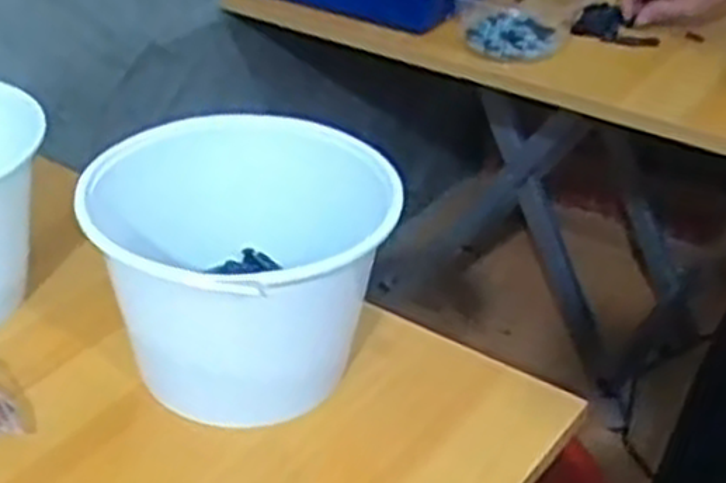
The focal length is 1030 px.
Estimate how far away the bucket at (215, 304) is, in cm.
56.6
